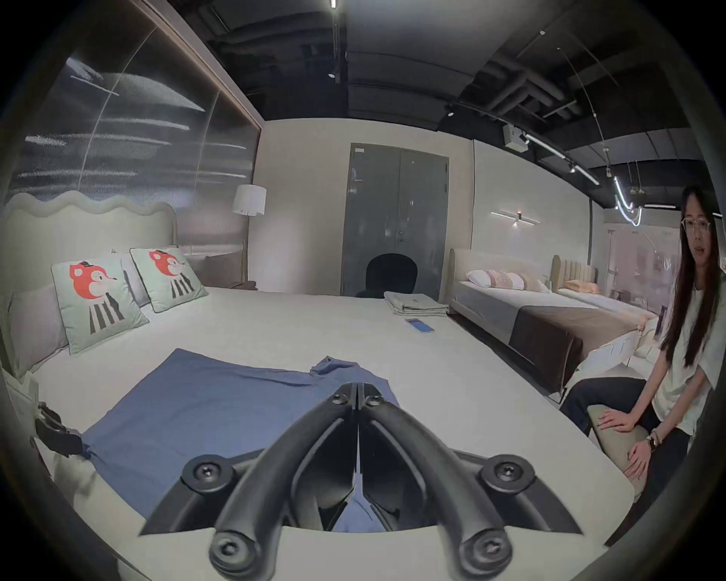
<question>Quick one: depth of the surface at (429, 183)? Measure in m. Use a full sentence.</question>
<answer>The surface at (429, 183) is at a depth of 2.72 m.</answer>
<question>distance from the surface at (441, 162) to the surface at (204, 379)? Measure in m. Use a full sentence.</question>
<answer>A straight line from the surface at (441, 162) to the surface at (204, 379) would be 3.44 m long.</answer>
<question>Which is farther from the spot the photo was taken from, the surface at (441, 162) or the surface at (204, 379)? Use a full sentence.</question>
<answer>Ranking the surface at (441, 162) and the surface at (204, 379) by depth, the farther comes out as the surface at (441, 162).</answer>
